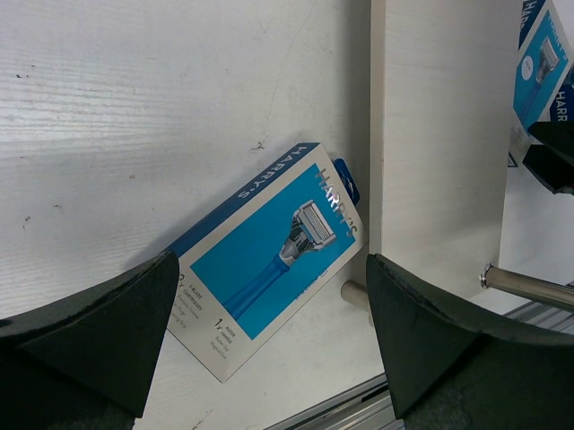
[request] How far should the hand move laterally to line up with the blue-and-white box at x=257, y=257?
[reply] Around 18 mm left.
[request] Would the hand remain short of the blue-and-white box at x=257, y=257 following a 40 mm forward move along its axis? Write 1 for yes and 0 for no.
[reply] 1
